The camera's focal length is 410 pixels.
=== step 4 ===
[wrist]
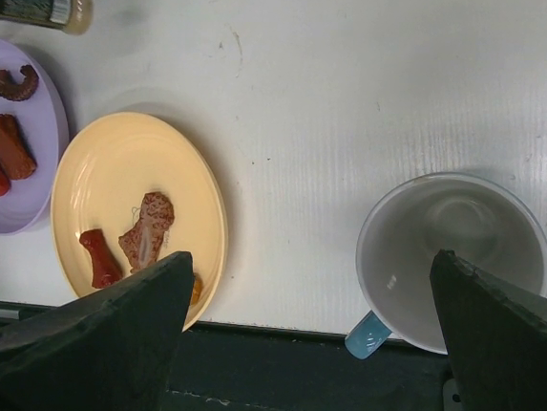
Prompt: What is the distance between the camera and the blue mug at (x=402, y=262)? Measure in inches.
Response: Around 8.6 inches

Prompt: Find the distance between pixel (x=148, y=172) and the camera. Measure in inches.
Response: Around 15.1 inches

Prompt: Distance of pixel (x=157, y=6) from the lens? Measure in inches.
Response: Around 14.5 inches

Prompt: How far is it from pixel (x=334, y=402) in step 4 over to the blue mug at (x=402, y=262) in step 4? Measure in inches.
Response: Around 6.5 inches

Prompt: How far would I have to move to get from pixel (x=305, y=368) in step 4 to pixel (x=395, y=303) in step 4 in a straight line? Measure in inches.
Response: Around 6.5 inches

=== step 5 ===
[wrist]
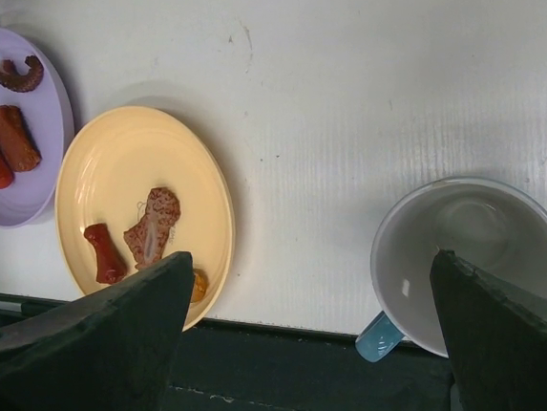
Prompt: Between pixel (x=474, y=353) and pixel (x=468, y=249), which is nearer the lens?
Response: Pixel (x=474, y=353)

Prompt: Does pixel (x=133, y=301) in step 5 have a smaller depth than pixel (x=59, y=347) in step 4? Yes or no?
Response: No

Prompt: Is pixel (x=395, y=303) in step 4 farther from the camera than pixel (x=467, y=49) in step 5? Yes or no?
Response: No

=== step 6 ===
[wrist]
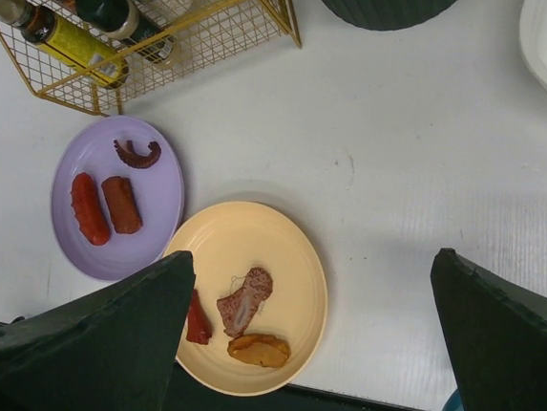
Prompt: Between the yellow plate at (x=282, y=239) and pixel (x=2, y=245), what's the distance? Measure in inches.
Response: Around 17.2 inches

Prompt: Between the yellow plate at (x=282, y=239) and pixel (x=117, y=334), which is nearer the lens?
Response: Pixel (x=117, y=334)

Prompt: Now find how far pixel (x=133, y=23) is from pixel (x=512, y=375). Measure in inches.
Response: Around 16.6 inches

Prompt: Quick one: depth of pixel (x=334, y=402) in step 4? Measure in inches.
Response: Around 12.7 inches

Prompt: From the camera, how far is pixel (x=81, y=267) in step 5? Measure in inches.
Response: Around 16.4 inches

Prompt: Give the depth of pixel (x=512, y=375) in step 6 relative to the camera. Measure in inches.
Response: Around 3.3 inches

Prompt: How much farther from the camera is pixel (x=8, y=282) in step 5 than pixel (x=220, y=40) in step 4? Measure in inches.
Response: 6.7 inches

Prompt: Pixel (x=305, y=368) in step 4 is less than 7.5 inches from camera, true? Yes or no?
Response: No

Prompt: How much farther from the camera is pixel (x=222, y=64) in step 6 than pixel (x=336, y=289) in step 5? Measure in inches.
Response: 7.0 inches

